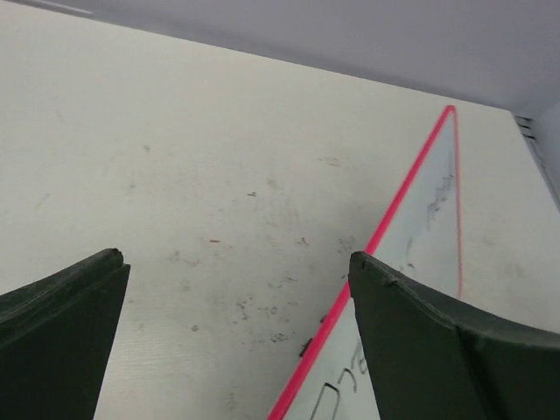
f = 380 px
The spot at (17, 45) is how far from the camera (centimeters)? Around 48 centimeters.
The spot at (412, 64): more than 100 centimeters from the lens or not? no
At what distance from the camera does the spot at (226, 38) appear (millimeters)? It's 636 millimeters away.
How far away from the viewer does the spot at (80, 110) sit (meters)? Looks like 0.48 meters.
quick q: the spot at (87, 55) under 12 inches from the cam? no
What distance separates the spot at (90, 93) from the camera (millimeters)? Close to 496 millimeters.
